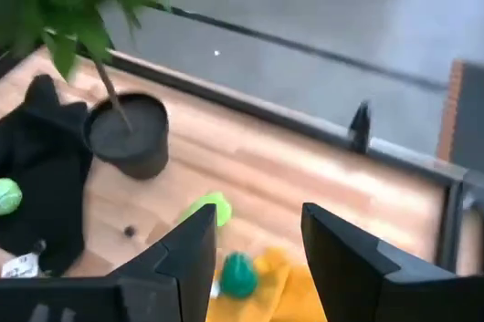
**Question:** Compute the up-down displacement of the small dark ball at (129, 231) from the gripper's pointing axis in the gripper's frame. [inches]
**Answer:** down by 7.4

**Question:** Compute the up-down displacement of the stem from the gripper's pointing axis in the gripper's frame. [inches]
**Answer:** up by 1.2

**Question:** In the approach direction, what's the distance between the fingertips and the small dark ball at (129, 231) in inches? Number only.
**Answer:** 10.9

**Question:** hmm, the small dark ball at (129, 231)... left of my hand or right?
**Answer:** left

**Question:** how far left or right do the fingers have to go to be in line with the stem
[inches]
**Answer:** left by 6.4

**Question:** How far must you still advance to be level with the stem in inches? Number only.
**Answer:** 10.2

